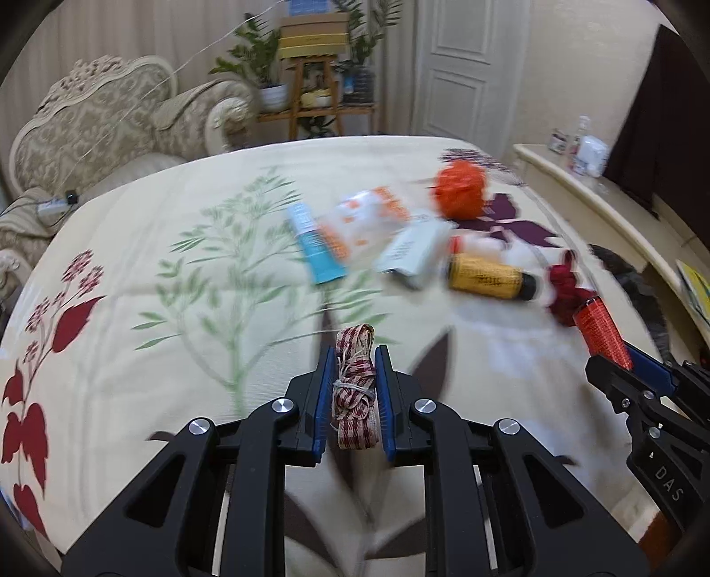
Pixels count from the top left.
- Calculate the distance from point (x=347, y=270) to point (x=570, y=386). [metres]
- ~0.176 metres
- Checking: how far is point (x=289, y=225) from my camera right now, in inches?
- ~9.0 inches
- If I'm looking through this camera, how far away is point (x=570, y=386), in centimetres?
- ~12.9 centimetres
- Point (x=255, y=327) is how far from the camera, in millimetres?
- ~159 millimetres
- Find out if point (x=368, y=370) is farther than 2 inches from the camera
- yep
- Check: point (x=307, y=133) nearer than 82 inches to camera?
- yep
